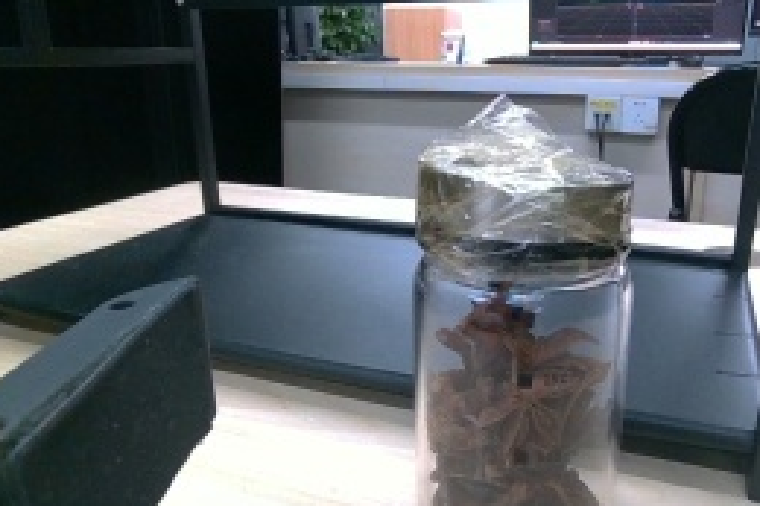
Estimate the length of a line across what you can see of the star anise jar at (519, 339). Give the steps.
Real span ≈ 6.2 cm
Endpoints: (416, 339), (624, 339)
Apparent span = 624 − 416 = 208 px
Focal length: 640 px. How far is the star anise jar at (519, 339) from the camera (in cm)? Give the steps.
Distance = focal length × real span ÷ apparent span = 640 × 6.2 ÷ 208 = 19.1 cm
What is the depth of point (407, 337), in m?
0.353
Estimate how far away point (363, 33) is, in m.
2.194
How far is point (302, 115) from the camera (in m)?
2.178
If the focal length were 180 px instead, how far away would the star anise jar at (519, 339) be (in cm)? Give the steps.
Distance = focal length × real span ÷ apparent span = 180 × 6.2 ÷ 208 = 5.4 cm
